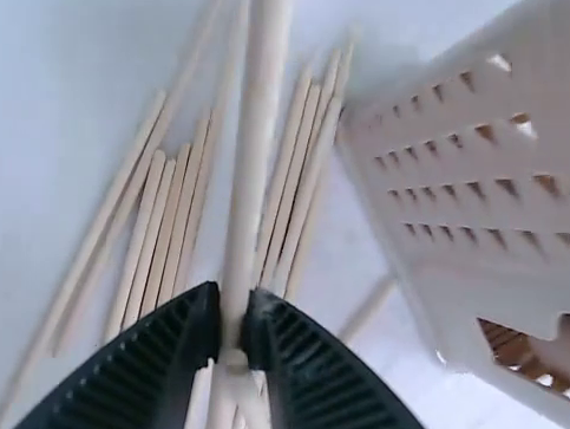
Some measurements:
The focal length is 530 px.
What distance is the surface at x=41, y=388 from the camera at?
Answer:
About 0.235 m.
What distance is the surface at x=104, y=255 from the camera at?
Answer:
About 0.241 m.
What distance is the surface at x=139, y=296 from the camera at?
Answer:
About 0.244 m.
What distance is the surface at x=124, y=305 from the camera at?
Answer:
About 0.242 m.
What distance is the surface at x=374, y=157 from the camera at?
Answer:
About 0.240 m.
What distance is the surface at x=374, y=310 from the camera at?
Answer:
About 0.271 m.
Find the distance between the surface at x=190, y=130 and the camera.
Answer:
Around 0.253 m.
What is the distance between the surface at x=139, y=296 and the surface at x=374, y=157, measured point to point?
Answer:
approx 0.124 m
